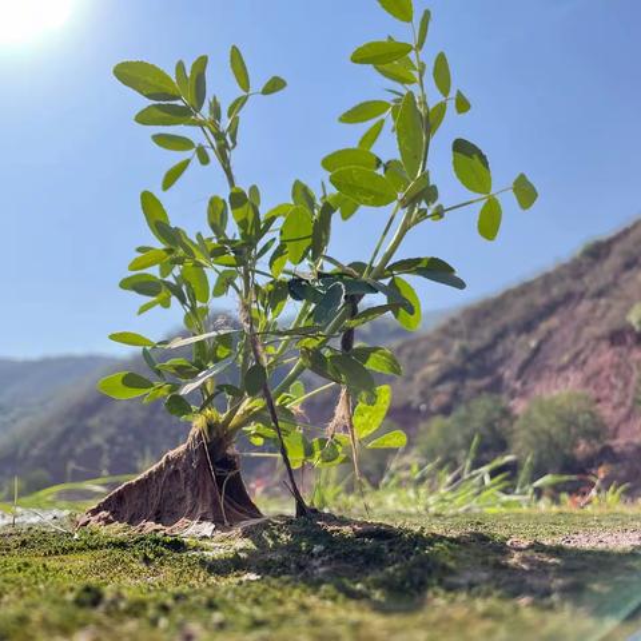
(1) wondering how long the green leaf located at (410, 135) is
(a) 54 mm
(b) 25 mm
(c) 12 mm
(d) 6 mm
Solution: b
(2) Hey, how wide's the green leaf located at (410, 135)? Use millimeters.
Solution: 8 mm.
(3) Which is further off, the exposed root located at (180, 492) or the green leaf located at (410, 135)?
(a) the exposed root
(b) the green leaf
Solution: a
